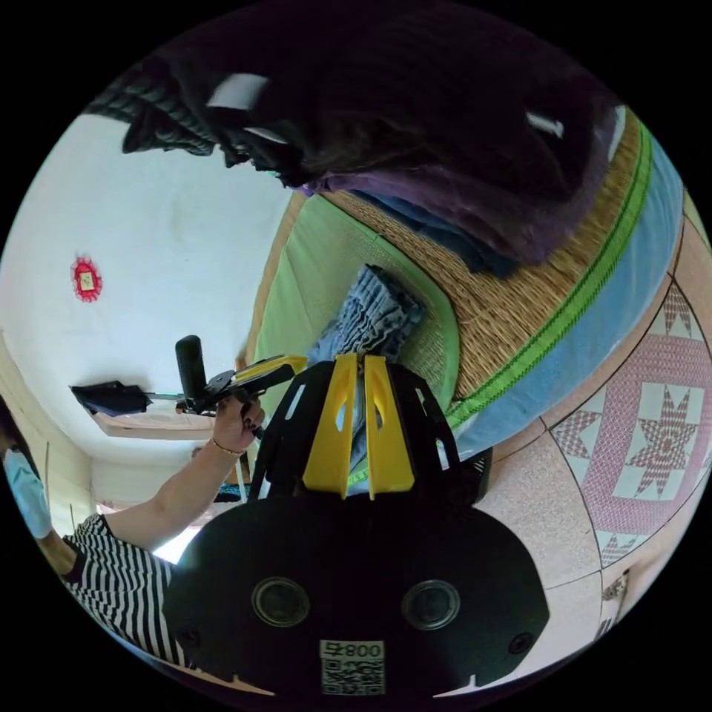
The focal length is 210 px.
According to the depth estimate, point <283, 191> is 95.6 cm from the camera.
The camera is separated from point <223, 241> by 104.9 cm.
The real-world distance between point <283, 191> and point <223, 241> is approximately 49.5 cm.
